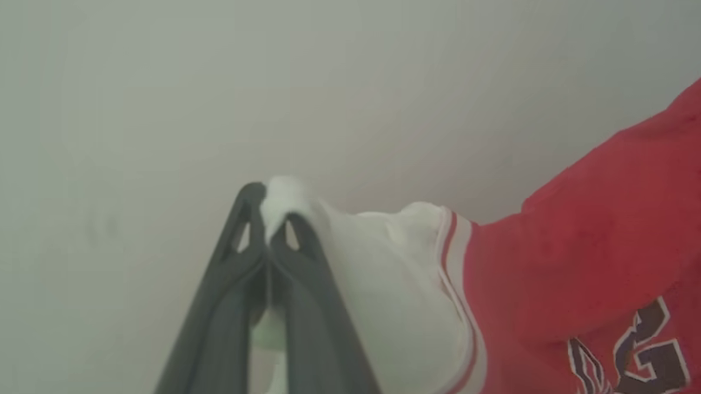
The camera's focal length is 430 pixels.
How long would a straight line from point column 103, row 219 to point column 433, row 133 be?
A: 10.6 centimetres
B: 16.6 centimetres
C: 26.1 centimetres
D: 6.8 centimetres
C: 26.1 centimetres
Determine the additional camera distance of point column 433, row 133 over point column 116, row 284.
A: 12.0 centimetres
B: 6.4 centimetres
B: 6.4 centimetres
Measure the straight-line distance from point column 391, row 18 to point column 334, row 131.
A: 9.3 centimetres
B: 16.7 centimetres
A: 9.3 centimetres
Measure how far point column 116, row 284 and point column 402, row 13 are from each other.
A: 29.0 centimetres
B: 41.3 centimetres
A: 29.0 centimetres
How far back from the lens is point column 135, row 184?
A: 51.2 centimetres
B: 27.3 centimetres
B: 27.3 centimetres
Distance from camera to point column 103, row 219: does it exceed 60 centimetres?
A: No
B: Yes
A: No
